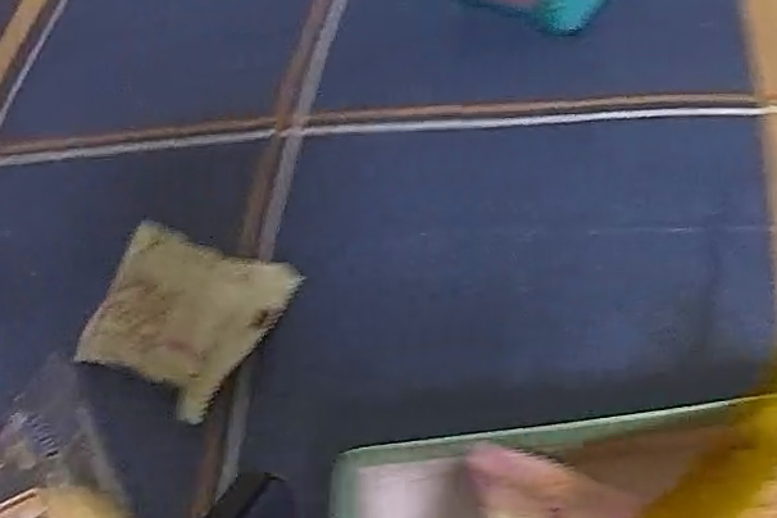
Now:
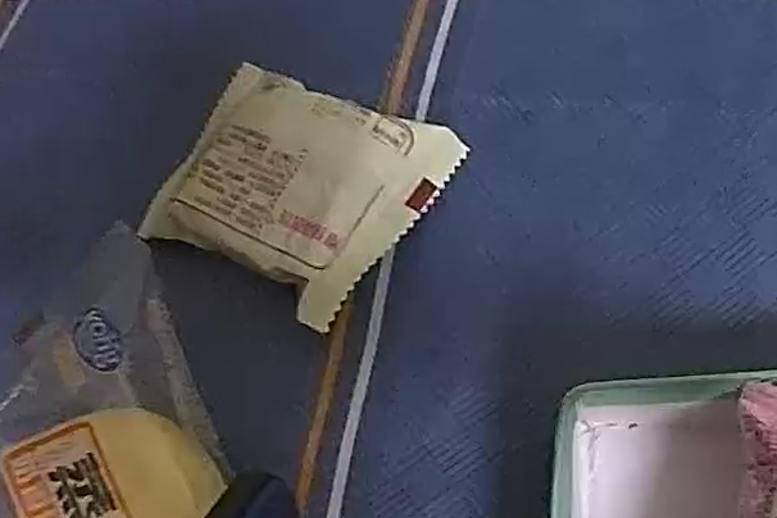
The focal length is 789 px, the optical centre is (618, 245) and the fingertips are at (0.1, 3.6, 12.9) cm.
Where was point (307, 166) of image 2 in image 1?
[180, 303]
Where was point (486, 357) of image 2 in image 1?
[312, 435]
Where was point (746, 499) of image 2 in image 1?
out of view
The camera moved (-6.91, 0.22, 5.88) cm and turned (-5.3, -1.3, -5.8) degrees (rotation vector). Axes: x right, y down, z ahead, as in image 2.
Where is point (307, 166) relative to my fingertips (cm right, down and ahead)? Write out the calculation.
Same point in image 1: (180, 303)
Lens distortion: too large to triangulate
Depth by eye ≈ 19.7 cm
Right of the camera ≈ -8.2 cm
Down from the camera ≈ -2.1 cm
From the fingertips = (right, down, depth) − fingertips = (-8.2, -2.1, 19.7) − (0.1, 3.6, 12.9) = (-8.3, -5.7, 6.8) cm
Between the fingers? no
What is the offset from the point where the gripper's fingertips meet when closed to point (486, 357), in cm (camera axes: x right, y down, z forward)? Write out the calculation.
Same point in image 1: (312, 435)
Lens distortion: too large to triangulate
Depth by eye ≈ 19.5 cm
Right of the camera = (x − centre x) × depth ÷ focal length = (486 − 618) × 19.5 ÷ 789 = -3.3 cm
Down from the camera = (y − centre y) × depth ÷ focal length = (357 − 245) × 19.5 ÷ 789 = 2.8 cm
From the fingertips = (right, down, depth) − fingertips = (-3.3, 2.8, 19.5) − (0.1, 3.6, 12.9) = (-3.4, -0.8, 6.6) cm
Between the fingers? no
